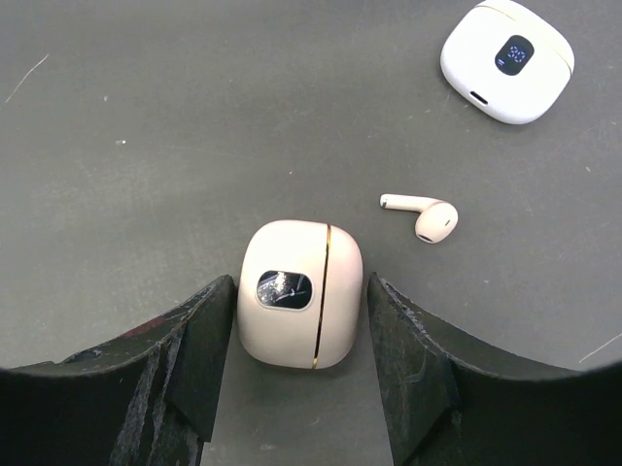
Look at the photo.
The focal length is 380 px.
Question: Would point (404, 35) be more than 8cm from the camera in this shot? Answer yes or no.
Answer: Yes.

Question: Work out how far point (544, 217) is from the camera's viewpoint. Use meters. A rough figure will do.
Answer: Roughly 0.17m from the viewpoint.

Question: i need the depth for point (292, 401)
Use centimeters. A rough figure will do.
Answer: Around 15cm.

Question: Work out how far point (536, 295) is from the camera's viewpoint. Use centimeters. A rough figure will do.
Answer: The depth is 16cm.

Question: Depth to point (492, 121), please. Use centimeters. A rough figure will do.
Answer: 18cm, roughly.

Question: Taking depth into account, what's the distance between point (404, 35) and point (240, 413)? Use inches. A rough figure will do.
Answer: Just about 7in.

